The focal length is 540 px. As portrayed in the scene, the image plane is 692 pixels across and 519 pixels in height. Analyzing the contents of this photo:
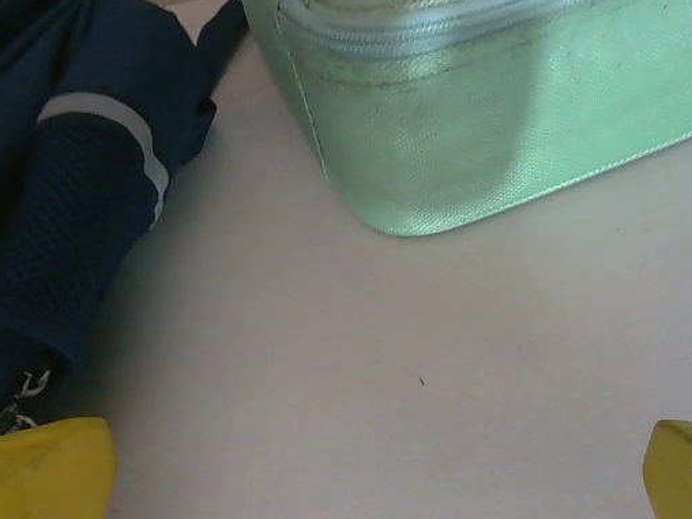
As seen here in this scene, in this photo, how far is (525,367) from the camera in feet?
0.561

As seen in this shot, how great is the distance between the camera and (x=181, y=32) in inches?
9.44

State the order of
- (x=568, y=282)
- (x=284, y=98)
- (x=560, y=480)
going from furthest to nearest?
(x=284, y=98)
(x=568, y=282)
(x=560, y=480)

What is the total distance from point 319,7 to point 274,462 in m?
0.141

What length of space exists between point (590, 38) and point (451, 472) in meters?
0.139

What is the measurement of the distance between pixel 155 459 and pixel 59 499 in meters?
0.103

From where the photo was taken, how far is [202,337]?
206 mm

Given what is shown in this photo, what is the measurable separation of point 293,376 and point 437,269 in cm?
6.6

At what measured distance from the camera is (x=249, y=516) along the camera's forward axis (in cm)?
16.1

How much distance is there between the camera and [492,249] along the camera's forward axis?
203 mm

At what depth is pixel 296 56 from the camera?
0.177 metres

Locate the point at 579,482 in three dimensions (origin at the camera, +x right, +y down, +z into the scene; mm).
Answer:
(66, 63, 146)

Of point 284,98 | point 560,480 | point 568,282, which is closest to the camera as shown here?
point 560,480

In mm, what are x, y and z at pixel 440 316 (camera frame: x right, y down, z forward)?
(34, 20, 189)

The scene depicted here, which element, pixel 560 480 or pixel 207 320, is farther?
pixel 207 320

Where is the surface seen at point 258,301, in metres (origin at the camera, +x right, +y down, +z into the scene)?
(-0.034, 0.016, 0.211)

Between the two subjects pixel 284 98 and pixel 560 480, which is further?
pixel 284 98

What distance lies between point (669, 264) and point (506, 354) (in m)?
0.069

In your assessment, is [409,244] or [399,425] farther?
[409,244]

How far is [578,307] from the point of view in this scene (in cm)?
18.0

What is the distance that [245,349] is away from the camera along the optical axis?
19.8 centimetres

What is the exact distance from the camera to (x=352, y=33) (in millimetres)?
151

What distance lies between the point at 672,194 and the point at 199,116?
21.1cm
